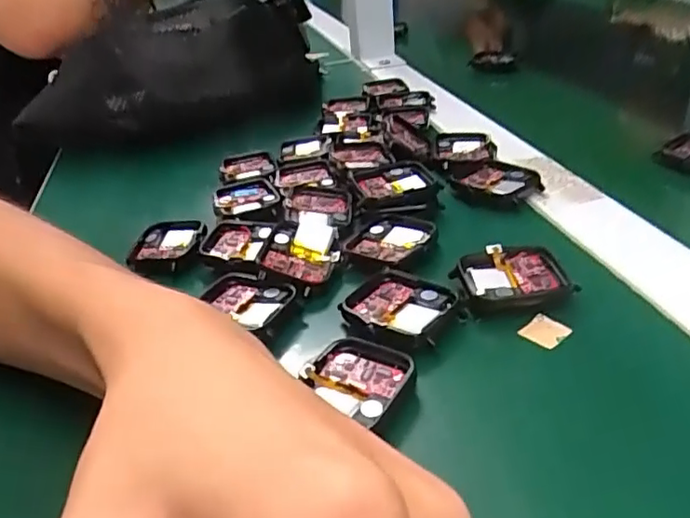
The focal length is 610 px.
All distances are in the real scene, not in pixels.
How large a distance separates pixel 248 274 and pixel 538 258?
0.436ft

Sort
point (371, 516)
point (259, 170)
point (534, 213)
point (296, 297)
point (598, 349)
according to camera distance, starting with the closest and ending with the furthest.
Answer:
point (371, 516) < point (598, 349) < point (296, 297) < point (534, 213) < point (259, 170)

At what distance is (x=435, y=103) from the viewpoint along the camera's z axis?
18.75 inches

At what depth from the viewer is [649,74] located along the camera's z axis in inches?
53.75

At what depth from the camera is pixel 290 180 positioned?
38.3cm

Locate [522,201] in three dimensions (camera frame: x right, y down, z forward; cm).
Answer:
(9.6, -3.1, 33.3)

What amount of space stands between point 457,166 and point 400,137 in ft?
0.14

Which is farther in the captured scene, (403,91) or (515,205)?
(403,91)

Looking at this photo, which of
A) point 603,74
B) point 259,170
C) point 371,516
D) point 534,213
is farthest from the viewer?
point 603,74

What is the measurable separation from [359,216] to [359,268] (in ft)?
0.16

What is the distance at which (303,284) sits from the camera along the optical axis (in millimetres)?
276

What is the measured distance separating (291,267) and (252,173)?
0.13 meters

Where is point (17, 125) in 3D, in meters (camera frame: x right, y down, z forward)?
(-0.282, -0.115, 0.505)

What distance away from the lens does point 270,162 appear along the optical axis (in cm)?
40.4

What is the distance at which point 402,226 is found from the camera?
1.018 ft

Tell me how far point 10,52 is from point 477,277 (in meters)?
0.76

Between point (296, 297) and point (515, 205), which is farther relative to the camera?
point (515, 205)

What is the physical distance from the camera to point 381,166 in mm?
356

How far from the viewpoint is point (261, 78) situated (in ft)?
1.79

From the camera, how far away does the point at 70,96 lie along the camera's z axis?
51.4 cm

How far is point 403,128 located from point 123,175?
0.25 metres

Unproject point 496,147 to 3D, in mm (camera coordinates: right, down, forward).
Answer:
(95, -70, 386)
